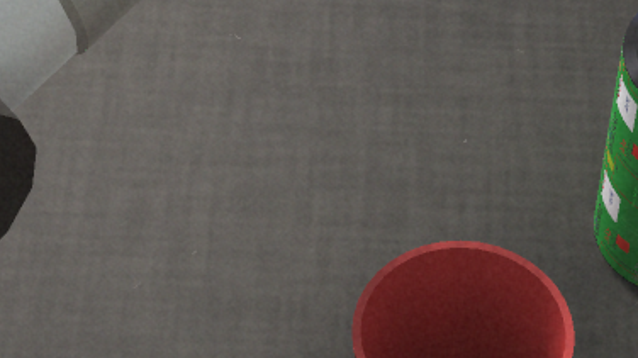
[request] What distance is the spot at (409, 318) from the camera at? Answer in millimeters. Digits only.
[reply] 797
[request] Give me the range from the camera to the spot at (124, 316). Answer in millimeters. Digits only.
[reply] 884
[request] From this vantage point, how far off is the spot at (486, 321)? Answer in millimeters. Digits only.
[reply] 802
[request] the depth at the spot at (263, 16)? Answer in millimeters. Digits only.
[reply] 978
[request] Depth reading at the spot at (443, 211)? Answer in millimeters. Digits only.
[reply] 914
